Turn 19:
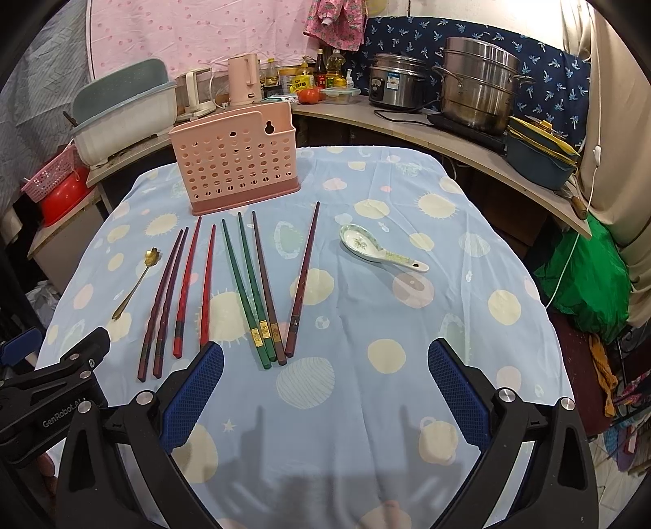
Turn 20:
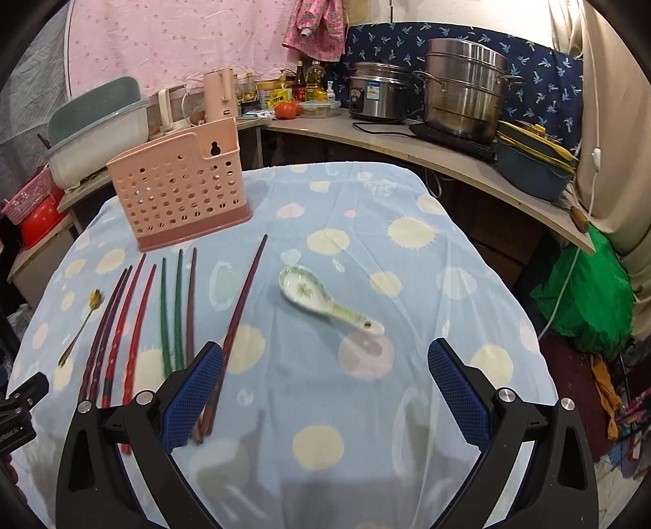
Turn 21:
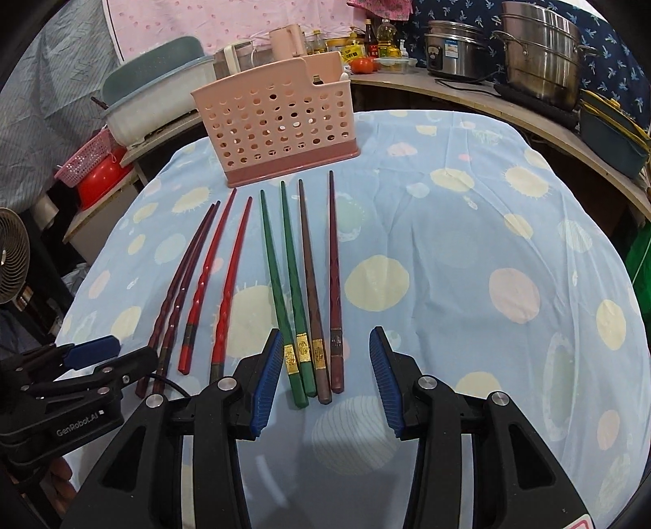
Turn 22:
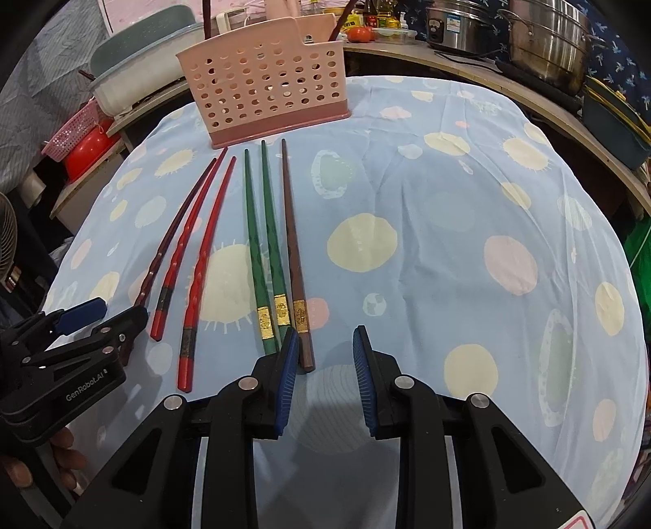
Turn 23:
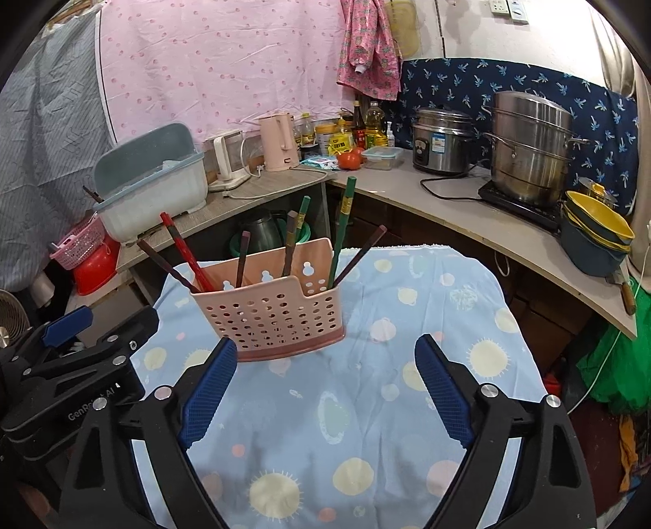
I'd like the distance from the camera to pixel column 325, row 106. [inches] 43.9 in
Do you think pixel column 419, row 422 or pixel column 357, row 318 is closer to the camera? pixel column 419, row 422
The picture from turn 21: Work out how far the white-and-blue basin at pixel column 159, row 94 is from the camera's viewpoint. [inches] 19.0 in
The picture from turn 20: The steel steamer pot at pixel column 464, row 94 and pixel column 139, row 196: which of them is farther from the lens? the steel steamer pot at pixel column 464, row 94
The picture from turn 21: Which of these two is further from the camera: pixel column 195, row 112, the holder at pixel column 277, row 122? pixel column 195, row 112
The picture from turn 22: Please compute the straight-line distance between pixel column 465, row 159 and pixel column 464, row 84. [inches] 11.0 in
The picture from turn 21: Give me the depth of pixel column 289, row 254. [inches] 8.2 in
